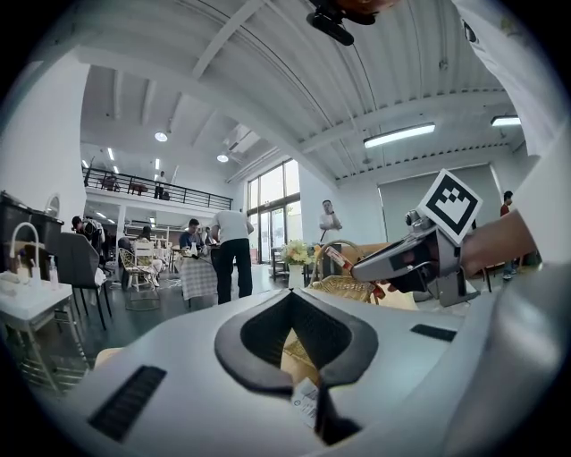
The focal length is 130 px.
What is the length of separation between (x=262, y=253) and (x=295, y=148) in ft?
13.69

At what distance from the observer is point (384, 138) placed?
1.51 m

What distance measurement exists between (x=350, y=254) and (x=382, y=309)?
139.95 inches

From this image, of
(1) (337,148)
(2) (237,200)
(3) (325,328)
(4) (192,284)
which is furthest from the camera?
(2) (237,200)

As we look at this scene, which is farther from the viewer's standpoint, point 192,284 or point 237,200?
point 237,200

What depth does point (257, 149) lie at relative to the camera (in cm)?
495.4

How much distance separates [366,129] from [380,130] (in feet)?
0.91

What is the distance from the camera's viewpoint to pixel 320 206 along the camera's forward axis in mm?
3925

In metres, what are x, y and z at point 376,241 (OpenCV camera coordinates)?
(2.331, 0.333, 3.065)

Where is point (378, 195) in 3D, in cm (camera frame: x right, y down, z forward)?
(244.9, -86.3, 308.1)

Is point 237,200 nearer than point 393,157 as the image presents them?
No

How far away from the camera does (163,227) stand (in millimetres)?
4372

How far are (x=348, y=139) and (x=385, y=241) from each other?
2.54 meters

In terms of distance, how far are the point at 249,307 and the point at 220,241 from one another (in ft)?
5.18

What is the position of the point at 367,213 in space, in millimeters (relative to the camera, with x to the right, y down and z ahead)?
(2171, -394, 3224)

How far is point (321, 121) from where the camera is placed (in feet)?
5.57

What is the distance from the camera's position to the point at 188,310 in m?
1.32

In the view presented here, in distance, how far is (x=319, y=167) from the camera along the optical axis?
2.72 m

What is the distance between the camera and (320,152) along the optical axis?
8.162 ft

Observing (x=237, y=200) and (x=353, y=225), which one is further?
(x=237, y=200)

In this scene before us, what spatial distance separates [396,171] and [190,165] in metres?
7.28

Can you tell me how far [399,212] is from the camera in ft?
9.43

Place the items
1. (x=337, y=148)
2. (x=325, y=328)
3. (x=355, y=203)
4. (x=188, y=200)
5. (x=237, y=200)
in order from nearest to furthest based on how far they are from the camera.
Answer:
(x=325, y=328)
(x=337, y=148)
(x=355, y=203)
(x=188, y=200)
(x=237, y=200)
